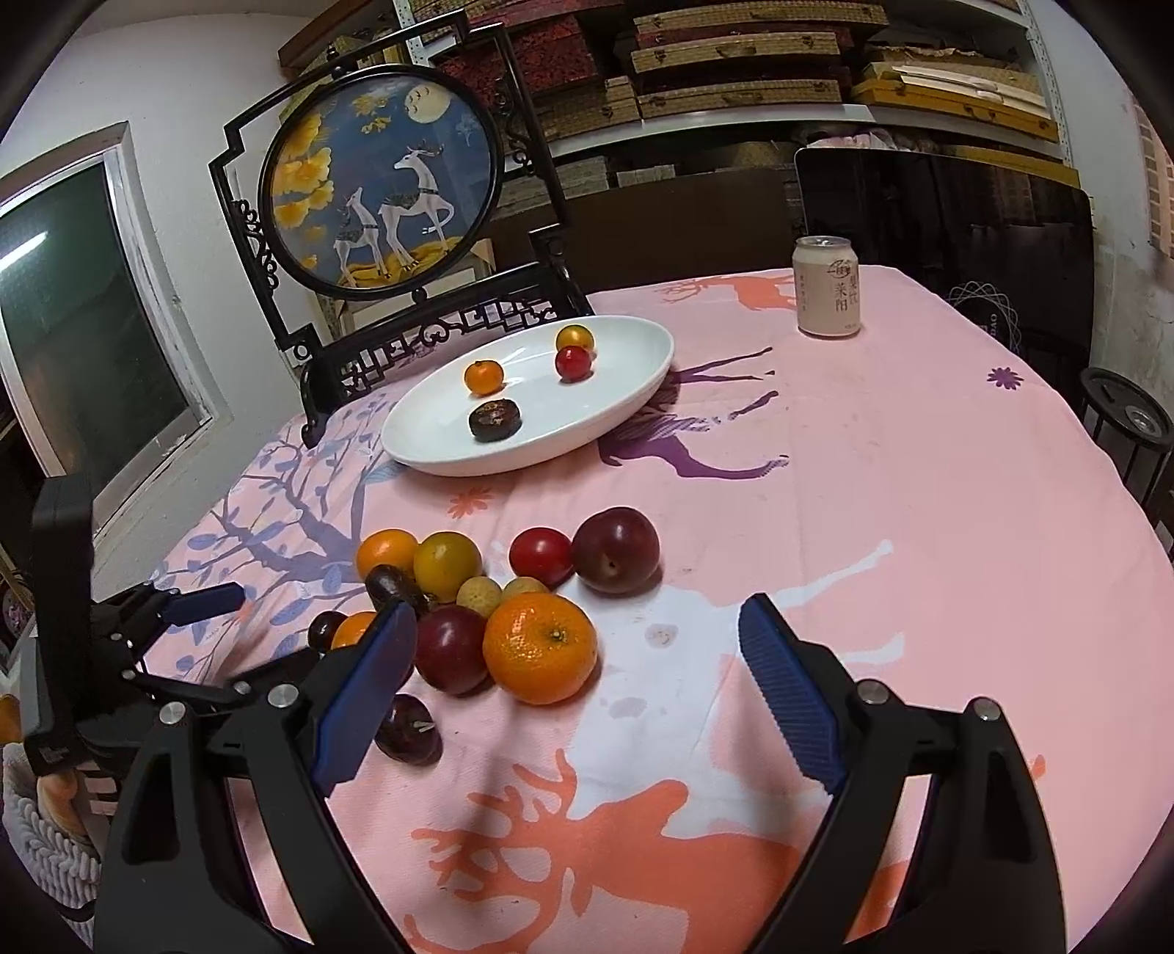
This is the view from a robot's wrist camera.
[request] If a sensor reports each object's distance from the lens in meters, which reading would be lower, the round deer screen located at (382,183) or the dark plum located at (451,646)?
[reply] The dark plum.
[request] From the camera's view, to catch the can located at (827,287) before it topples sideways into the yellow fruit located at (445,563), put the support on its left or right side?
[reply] Left.
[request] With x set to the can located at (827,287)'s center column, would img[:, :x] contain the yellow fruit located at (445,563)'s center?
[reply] Yes.
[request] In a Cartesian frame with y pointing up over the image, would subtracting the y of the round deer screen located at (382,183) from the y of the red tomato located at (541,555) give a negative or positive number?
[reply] Negative.
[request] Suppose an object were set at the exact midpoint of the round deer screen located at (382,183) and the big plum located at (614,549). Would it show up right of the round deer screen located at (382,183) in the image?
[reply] Yes.
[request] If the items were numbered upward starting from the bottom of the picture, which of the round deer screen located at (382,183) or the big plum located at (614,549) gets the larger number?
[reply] The round deer screen.
